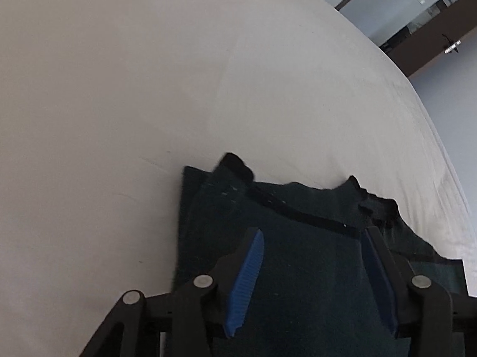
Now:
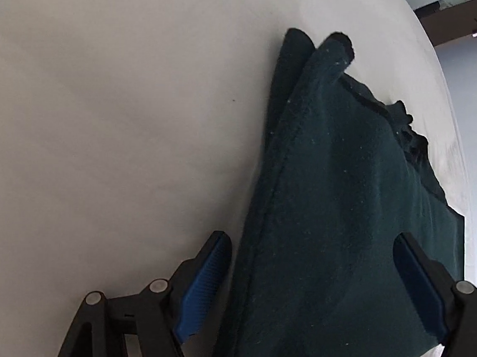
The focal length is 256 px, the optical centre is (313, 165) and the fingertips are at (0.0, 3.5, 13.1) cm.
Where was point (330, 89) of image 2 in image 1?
[225, 222]
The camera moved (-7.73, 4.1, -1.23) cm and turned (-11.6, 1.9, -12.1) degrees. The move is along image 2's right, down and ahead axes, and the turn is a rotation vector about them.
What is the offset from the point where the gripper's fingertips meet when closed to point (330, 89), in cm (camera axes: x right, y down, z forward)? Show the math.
Same point in image 1: (225, 222)
Lens distortion: small
With the camera's turn undone = (225, 222) rotated by (11.6, -1.9, 12.1) degrees = (212, 150)
Disparity in x = 212 - 330 = -118 px
Pixels from centre = 212 - 313 = -101 px
Depth = (focal length × move right - pixels from centre × move ahead) / disparity = (256 × (-7.73) - (-101) × (-1.23)) / (-118) = (-1978.88 - 124.23) / (-118) = -2103.11 / (-118) = 17.8 cm
Right of the camera = (x - centre x) × depth / focal length = (330 - 313) × 17.8 / 256 = 1.2 cm
Down from the camera = (y - centre y) × depth / focal length = (89 - 165) × 17.8 / 256 = -5.3 cm
From the fingertips = (right, down, depth) - fingertips = (1.2, -5.3, 17.8) - (0.0, 3.5, 13.1) = (1.2, -8.8, 4.7) cm
Would the fingertips close on that exact spot? no
